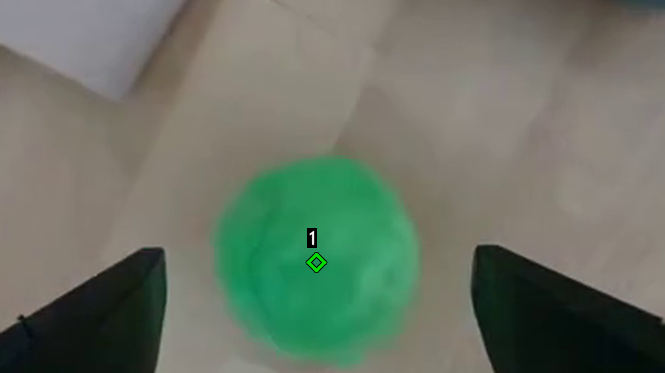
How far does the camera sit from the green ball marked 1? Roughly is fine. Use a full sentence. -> The camera is separated from the green ball marked 1 by 12 centimeters.
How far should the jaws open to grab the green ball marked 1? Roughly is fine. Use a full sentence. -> Edge to edge, the green ball marked 1 spans 5 centimeters.
